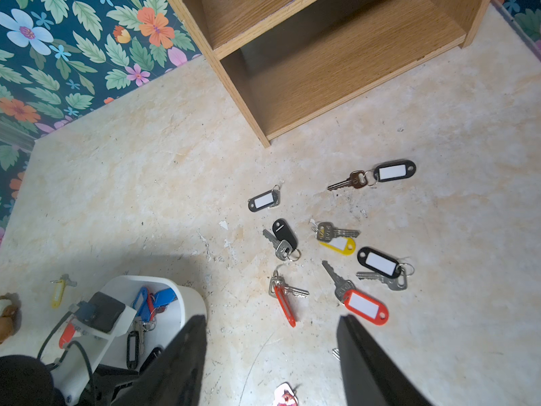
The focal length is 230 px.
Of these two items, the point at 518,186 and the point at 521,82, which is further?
the point at 521,82

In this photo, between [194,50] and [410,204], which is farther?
[194,50]

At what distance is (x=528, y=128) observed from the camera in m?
0.267

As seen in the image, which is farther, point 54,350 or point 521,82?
point 54,350

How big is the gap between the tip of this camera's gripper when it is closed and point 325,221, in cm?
22.8

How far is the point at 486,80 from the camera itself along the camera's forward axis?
298 millimetres

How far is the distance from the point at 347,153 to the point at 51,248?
0.646m

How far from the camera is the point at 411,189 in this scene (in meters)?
0.287

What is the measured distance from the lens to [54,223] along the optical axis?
523 millimetres

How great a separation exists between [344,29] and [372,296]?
1.308 ft

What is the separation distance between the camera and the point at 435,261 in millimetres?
257

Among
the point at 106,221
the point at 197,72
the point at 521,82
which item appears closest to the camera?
the point at 521,82

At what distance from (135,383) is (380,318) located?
25.8 cm

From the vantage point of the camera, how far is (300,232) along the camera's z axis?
1.038ft

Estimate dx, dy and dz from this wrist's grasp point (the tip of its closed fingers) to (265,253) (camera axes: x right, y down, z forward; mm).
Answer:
(-5, 18, 227)

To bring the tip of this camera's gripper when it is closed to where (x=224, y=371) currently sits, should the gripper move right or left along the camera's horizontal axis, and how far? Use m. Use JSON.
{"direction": "left", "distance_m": 0.057}

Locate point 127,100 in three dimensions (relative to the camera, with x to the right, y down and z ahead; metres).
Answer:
(-0.380, -0.255, 0.587)

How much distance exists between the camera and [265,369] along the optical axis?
0.915 ft

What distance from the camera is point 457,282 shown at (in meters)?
0.245

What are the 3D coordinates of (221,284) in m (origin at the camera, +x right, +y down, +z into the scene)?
(-0.072, 0.110, 0.332)

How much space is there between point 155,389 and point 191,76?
0.579m

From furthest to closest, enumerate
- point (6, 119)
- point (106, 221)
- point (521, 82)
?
point (6, 119)
point (106, 221)
point (521, 82)

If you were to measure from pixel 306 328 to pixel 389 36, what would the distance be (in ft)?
1.367

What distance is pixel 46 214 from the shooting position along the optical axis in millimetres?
548

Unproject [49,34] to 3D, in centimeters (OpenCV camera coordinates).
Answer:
(-47.7, -33.8, 47.0)

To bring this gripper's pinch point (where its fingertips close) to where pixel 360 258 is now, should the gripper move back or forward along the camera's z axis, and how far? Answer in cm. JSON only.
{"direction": "forward", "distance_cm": 18.4}

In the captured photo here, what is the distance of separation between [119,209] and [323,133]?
1.387 ft
